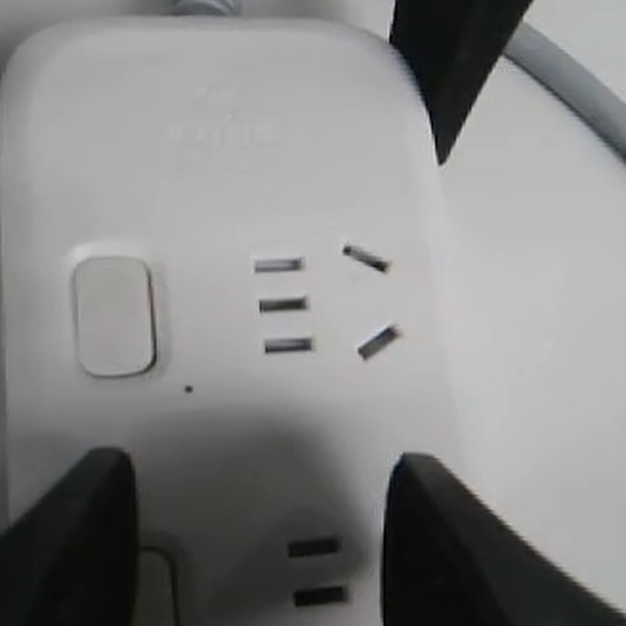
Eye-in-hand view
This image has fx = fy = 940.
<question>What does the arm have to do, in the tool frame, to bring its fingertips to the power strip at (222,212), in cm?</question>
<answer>left: 0.5 centimetres, then up: 3.7 centimetres, then forward: 3.8 centimetres</answer>
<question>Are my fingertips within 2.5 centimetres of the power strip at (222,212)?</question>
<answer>no</answer>
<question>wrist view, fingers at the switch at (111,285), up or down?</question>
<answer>up</answer>
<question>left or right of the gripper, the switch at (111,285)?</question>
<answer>left</answer>
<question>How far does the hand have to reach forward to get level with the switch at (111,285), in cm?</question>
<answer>approximately 2.8 centimetres</answer>
